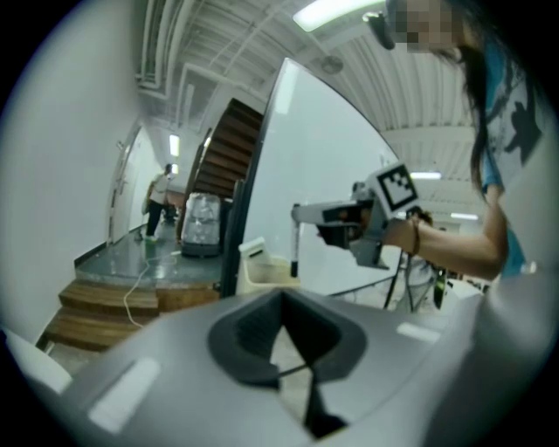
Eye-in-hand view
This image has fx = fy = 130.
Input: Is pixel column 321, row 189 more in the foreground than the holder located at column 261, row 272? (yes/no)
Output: no
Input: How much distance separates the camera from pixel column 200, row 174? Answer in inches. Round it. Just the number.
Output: 91
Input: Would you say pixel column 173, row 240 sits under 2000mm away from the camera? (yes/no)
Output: no
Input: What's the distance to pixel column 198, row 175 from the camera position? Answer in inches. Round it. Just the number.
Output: 91
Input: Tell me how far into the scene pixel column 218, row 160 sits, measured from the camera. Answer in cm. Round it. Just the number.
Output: 226
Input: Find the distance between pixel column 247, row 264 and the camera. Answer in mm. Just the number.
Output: 260
